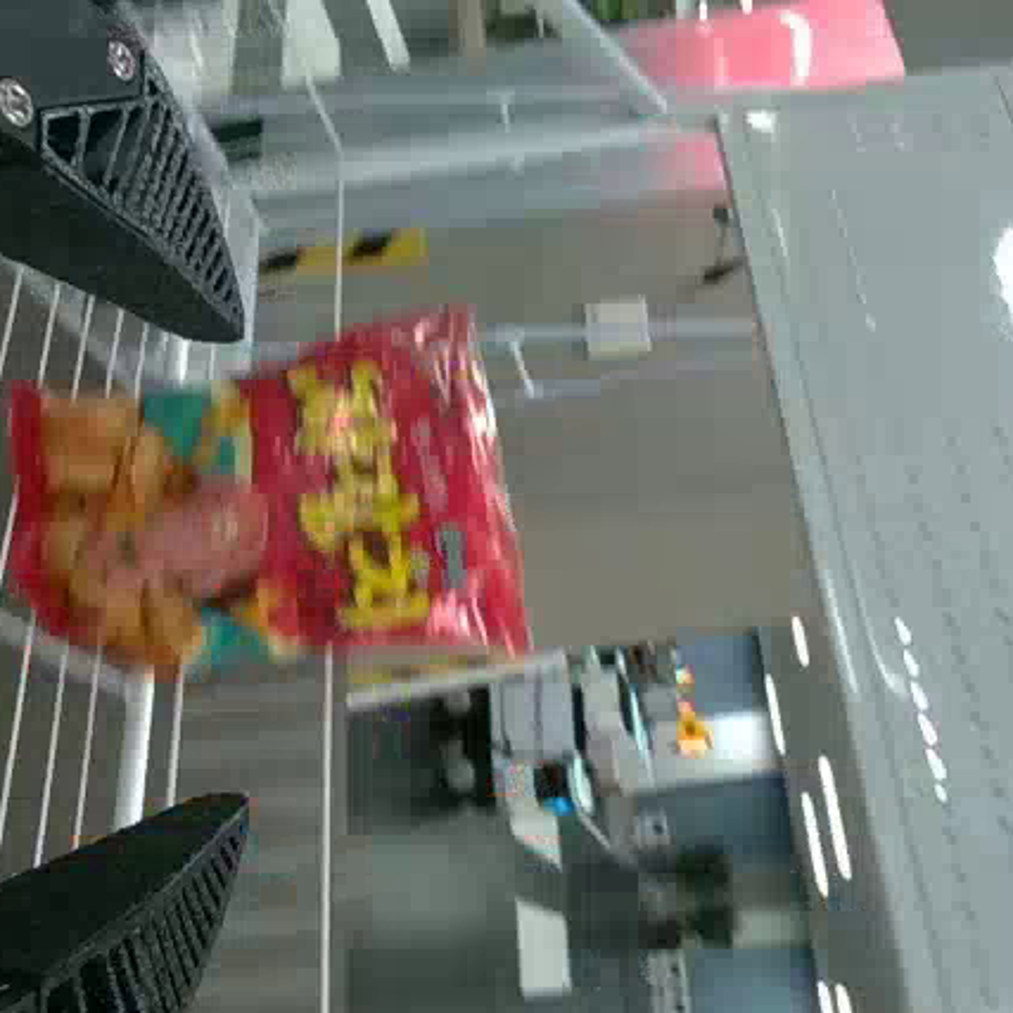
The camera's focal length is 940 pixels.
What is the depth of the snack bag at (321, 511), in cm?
41.1
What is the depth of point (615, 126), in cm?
59.1
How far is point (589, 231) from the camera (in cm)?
190.7
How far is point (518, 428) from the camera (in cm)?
172.6
